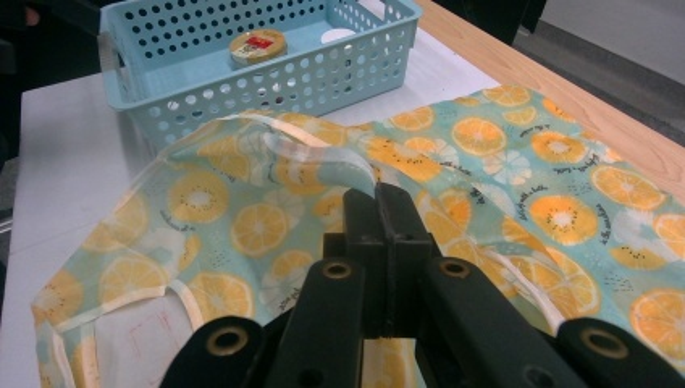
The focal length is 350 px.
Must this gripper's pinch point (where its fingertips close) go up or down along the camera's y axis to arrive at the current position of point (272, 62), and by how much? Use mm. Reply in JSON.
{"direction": "up", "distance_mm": 120}

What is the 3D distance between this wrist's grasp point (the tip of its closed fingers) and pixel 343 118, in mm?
275

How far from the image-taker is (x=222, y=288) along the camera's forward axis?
256 mm

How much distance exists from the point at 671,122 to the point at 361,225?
171.9 cm

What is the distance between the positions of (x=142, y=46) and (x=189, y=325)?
0.356 m

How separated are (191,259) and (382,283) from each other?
22.0cm

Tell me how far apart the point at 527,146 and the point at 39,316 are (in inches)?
16.32

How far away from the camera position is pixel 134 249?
10.31 inches

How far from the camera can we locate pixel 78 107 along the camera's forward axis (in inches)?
16.08

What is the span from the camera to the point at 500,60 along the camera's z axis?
0.464 m

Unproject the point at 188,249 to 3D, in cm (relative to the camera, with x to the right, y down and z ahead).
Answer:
(-11.5, 4.2, 26.2)

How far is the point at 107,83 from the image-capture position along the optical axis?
291 mm

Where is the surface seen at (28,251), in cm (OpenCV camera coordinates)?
(-26.0, 4.8, 28.9)

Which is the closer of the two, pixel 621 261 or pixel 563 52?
pixel 621 261

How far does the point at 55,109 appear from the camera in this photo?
40.8cm

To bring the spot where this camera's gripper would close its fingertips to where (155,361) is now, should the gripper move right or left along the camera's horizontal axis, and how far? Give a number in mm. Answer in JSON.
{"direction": "left", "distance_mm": 131}

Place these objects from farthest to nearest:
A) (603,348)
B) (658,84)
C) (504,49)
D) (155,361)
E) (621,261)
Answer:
(658,84), (504,49), (621,261), (155,361), (603,348)

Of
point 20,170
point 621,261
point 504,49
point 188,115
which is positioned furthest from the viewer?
point 504,49

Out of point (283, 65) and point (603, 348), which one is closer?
point (603, 348)

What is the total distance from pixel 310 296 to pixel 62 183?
0.379 metres

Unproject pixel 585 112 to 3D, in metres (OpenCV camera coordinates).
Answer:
(0.274, -0.091, 0.391)

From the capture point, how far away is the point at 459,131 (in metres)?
0.344

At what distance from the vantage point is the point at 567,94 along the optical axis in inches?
16.25

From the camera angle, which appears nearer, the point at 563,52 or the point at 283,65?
the point at 283,65

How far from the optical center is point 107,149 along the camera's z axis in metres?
0.363

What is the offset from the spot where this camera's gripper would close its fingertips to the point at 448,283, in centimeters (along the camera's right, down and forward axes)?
(1.2, 1.1, -4.5)

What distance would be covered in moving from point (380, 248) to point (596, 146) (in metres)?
0.328
